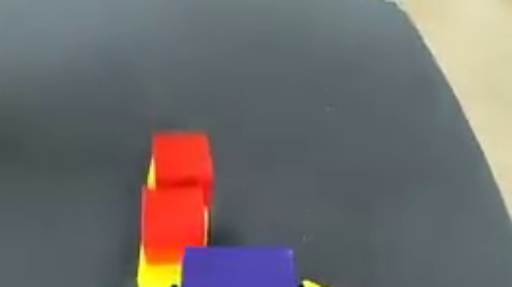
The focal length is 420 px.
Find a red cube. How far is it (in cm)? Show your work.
Pixel: (176, 219)
Edges: (175, 187), (175, 262)
Size in pixels = 262 − 187 = 75 px
True size ≈ 3.7 cm
Depth = focal length × true size / size in pixels = 420 × 3.7 / 75 = 20.7 cm
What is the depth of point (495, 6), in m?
3.055
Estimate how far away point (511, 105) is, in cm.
196.6
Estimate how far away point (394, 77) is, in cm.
51.8
